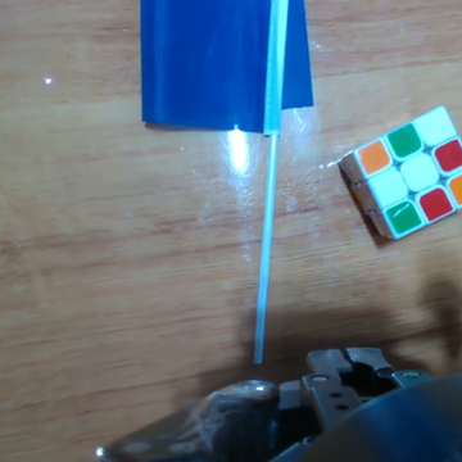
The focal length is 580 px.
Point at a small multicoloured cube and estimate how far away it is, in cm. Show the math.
Position in the image: (411, 172)
Opposite edges: (390, 133), (434, 221)
Size in the image = √((434 - 390)² + (221 - 133)²) = 98 px
True size ≈ 5.4 cm
Distance from the camera = focal length × true size / size in the image = 580 × 5.4 / 98 = 32.0 cm
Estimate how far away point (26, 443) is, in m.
0.385
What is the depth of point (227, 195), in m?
0.376
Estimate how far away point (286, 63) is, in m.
0.369
